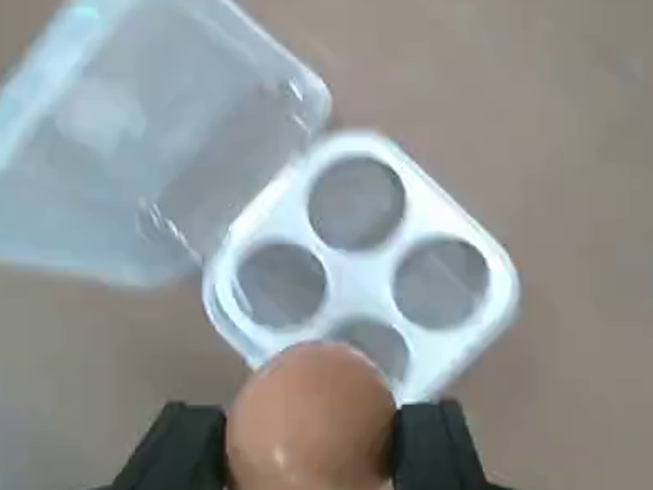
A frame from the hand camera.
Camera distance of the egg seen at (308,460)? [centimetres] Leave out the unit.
12.9
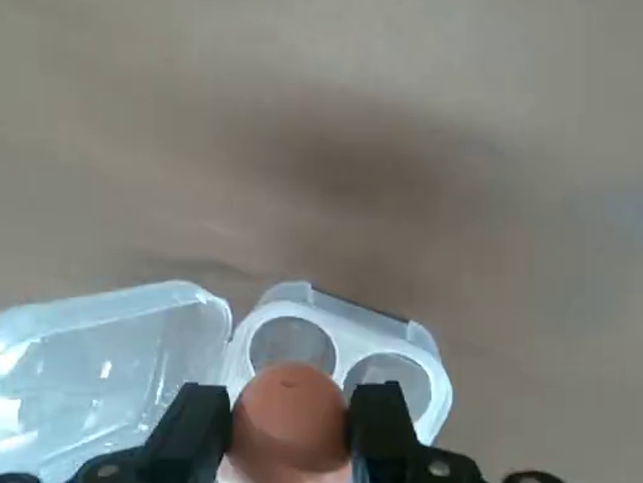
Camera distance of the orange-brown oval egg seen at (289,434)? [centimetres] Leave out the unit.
12.6
